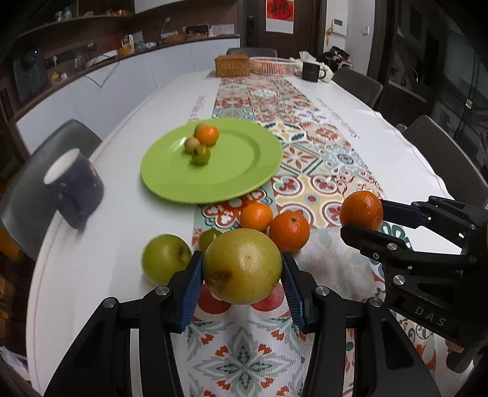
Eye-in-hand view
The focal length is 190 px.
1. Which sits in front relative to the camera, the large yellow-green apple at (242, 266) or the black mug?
The large yellow-green apple
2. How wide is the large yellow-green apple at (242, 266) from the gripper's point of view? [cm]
4.4 centimeters
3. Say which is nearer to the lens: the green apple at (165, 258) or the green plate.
The green apple
